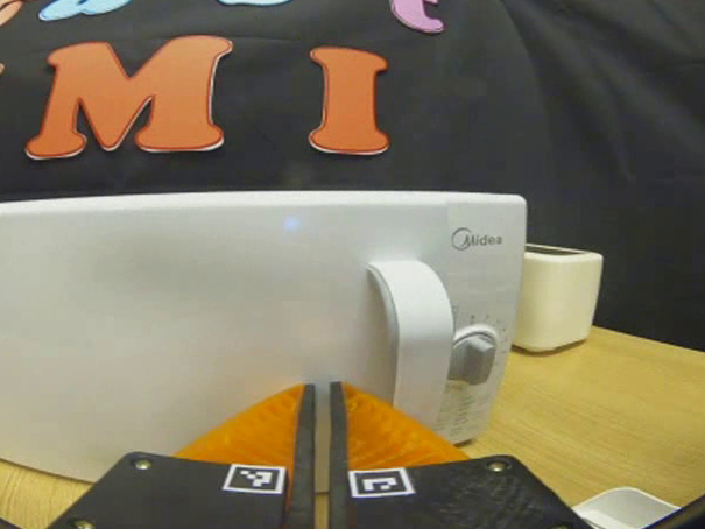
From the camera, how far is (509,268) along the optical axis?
179 mm

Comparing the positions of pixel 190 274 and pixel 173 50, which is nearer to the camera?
pixel 190 274

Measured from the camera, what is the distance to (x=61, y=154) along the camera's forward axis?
51.2 centimetres

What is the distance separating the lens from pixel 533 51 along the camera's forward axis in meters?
0.614

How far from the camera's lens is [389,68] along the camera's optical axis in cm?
58.8

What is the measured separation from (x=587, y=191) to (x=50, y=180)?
103.8 cm

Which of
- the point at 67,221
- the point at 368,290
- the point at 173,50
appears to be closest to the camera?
the point at 67,221

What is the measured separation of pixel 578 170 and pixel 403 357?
26.57 inches

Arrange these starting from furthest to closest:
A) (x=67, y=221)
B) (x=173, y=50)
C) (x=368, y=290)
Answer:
1. (x=173, y=50)
2. (x=368, y=290)
3. (x=67, y=221)

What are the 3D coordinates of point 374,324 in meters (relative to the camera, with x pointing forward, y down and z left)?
(0.156, 0.029, -0.010)

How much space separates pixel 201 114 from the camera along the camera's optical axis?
561 mm

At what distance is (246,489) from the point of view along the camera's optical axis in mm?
69

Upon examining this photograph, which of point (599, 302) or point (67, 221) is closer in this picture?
point (67, 221)

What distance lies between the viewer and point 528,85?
607 millimetres

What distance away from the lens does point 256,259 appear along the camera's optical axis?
135mm

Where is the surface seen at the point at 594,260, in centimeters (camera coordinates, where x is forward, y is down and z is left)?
(36.1, 0.0, -27.8)

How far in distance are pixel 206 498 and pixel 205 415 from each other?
0.088 meters

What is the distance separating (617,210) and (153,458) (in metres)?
0.811

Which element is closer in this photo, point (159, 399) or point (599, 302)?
point (159, 399)

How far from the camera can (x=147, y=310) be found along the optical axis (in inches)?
5.00

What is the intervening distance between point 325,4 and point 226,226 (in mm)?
754

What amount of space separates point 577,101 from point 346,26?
0.513m

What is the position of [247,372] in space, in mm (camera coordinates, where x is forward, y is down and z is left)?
(145, 52, 43)
